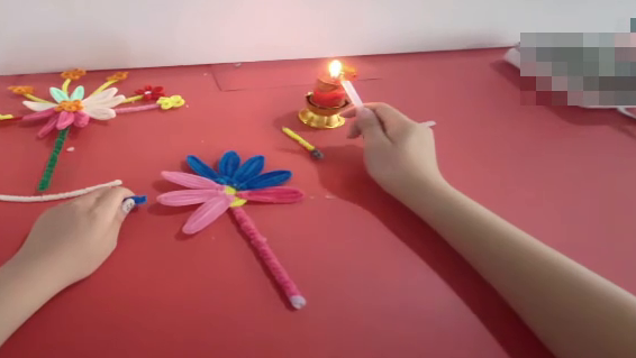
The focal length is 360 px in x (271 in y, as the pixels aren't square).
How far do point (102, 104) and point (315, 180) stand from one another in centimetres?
28.9

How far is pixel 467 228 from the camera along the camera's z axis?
375mm

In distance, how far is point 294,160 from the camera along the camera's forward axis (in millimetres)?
436

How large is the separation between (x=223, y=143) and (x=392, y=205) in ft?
0.597

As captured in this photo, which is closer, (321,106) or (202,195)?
(202,195)

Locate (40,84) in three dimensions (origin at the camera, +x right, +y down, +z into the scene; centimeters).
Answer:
(-40.2, -17.9, 43.9)

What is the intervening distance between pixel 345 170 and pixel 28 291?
332 mm

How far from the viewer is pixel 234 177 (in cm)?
38.9

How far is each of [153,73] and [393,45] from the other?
0.392 meters

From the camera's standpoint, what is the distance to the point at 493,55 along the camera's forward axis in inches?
26.64

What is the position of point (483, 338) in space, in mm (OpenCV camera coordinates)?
(96, 136, 358)

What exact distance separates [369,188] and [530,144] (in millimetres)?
209

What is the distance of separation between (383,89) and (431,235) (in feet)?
0.887

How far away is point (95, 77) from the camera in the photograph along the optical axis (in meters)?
0.471

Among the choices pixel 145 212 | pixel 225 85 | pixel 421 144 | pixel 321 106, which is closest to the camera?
pixel 145 212

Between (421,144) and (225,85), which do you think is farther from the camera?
(225,85)

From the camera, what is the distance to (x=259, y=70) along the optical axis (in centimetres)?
55.7

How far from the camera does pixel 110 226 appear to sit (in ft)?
0.956

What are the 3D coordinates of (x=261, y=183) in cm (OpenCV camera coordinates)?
(-5.3, 0.8, 39.1)

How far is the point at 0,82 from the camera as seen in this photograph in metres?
0.424

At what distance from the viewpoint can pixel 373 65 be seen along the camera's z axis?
2.011ft

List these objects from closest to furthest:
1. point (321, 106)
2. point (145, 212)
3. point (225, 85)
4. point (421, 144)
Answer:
point (145, 212) < point (421, 144) < point (321, 106) < point (225, 85)

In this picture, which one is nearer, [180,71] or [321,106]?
[321,106]
